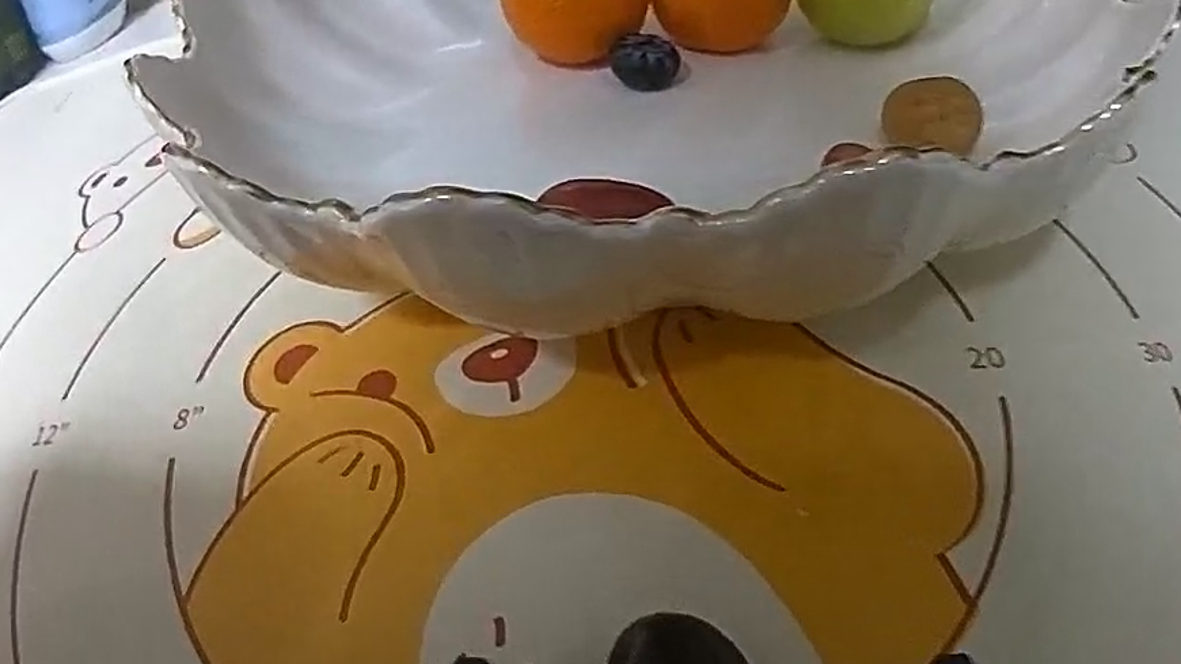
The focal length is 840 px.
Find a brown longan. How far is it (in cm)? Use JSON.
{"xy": [929, 110], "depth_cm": 20.1}
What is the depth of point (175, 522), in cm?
16.0
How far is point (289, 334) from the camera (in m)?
0.193
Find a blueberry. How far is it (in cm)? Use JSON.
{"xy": [646, 63], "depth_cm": 23.3}
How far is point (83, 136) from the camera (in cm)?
27.0
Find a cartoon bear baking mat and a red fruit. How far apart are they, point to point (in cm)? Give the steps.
Cartoon bear baking mat: at (1172, 547), depth ≈ 15.7 cm
Red fruit: at (610, 194), depth ≈ 18.2 cm
Gap across the image ≈ 14.4 cm
Depth gap = 18.2 - 15.7 = 2.5 cm
Straight-line distance = sqrt(gap across the image^2 + depth gap^2) = sqrt(14.4^2 + 2.5^2) = 14.6 cm
